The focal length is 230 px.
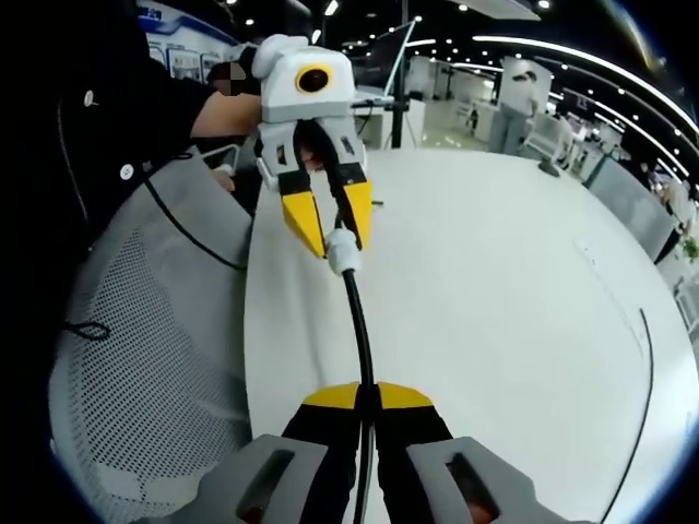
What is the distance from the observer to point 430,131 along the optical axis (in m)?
3.189

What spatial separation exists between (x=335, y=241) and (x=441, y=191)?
1.109ft

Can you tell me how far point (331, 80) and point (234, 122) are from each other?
17.3 cm

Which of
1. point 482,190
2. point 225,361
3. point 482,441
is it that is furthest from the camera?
point 482,190

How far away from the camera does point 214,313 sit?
0.707ft

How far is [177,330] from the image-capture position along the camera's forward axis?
159 mm

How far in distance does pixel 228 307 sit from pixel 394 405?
0.232 metres

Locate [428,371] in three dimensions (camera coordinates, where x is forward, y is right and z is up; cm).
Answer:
(18.9, 6.4, -9.2)

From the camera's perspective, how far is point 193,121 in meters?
0.198

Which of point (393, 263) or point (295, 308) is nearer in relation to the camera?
point (295, 308)

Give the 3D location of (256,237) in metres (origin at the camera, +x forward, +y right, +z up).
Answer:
(0.318, -0.151, 0.049)

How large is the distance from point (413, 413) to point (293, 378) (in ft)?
0.477

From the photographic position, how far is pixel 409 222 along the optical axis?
335 mm

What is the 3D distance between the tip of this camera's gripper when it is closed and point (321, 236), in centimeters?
9.2

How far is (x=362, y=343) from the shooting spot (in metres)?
0.119

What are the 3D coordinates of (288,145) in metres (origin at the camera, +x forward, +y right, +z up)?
(0.157, -0.054, 0.098)

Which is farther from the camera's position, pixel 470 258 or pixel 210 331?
pixel 470 258

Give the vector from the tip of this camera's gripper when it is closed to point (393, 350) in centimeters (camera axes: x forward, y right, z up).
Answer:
(7.9, 2.9, -1.3)

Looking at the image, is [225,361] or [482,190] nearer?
[225,361]

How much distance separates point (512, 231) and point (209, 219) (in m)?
0.468

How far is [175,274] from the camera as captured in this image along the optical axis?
0.180 meters

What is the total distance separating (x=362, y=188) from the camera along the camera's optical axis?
0.536ft

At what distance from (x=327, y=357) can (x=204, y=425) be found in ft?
0.448

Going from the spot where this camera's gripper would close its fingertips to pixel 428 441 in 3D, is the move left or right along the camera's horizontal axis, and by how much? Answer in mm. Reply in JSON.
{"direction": "right", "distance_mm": 18}

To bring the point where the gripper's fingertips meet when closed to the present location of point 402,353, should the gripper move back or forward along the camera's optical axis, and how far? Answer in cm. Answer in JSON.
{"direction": "forward", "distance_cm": 7.7}

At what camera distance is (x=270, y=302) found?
24.1cm

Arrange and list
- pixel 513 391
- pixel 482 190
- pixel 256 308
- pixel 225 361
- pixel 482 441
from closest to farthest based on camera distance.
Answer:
pixel 482 441, pixel 513 391, pixel 225 361, pixel 256 308, pixel 482 190
